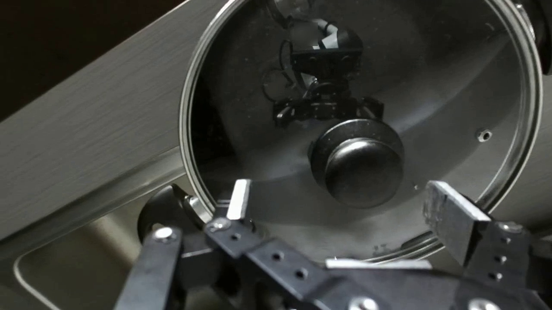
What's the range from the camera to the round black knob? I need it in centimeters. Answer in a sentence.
The range from the camera to the round black knob is 18.0 centimetres.
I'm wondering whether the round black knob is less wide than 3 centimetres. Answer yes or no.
No
